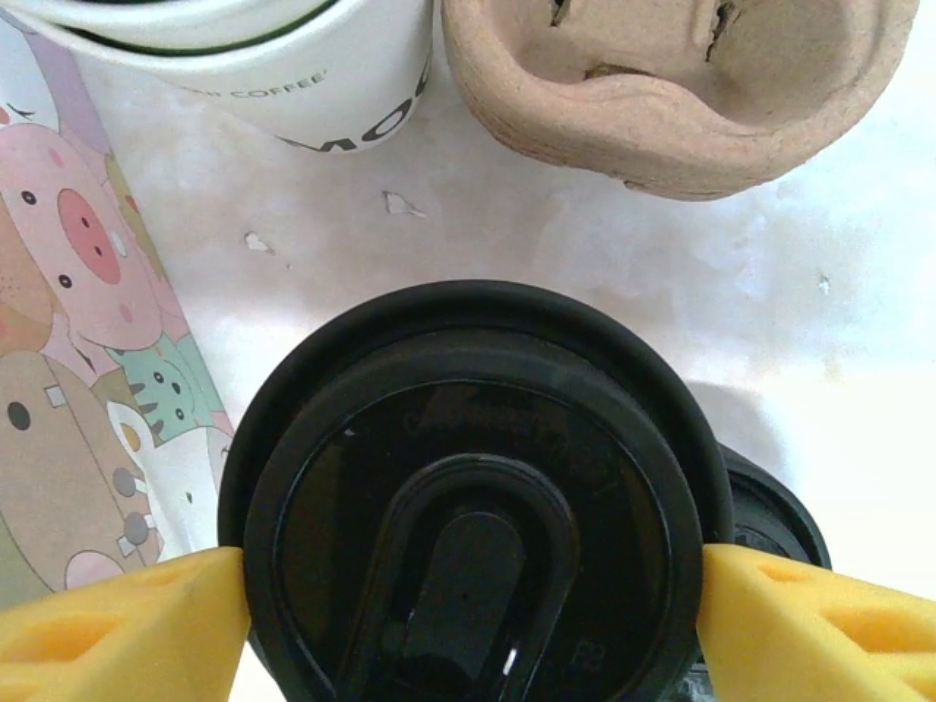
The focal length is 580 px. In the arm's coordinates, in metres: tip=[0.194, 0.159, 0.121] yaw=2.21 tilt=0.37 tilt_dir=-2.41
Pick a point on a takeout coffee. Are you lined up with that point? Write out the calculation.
Takeout coffee: at (476, 483)
Where the gripper would land: (472, 574)
Error right in the picture ~ 0.001 m
Error up in the picture ~ 0.018 m
Picture right, in the arm's axes = (cos(yaw), sin(yaw)) = (cos(2.21), sin(2.21)) = (-0.597, 0.803)
Picture up, in the arm's axes = (-sin(yaw), cos(yaw)) = (-0.803, -0.597)
Move = error right * picture right + error up * picture up = 0.001 * (-0.597, 0.803) + 0.018 * (-0.803, -0.597) = (-0.015, -0.010) m
Goal = tip + move = (0.194, 0.159) + (-0.015, -0.010) = (0.179, 0.149) m
Distance to move = sqrt((-0.015)**2 + (-0.010)**2) = 0.018 m
Lined up (within 0.02 m)? 0.018 < 0.02, so yes
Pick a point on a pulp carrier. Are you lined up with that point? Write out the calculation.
Pulp carrier: at (673, 103)
Where the gripper would land: (472, 574)
Error right in the picture ~ 0.043 m
Error up in the picture ~ 0.088 m
Picture right, in the arm's axes = (cos(yaw), sin(yaw)) = (cos(2.21), sin(2.21)) = (-0.597, 0.803)
Picture up, in the arm's axes = (-sin(yaw), cos(yaw)) = (-0.803, -0.597)
Move = error right * picture right + error up * picture up = 0.043 * (-0.597, 0.803) + 0.088 * (-0.803, -0.597) = (-0.096, -0.018) m
Goal = tip + move = (0.194, 0.159) + (-0.096, -0.018) = (0.098, 0.141) m
Distance to move = sqrt((-0.096)**2 + (-0.018)**2) = 0.098 m
Lined up (within 0.02 m)? 0.098 >= 0.02, so no
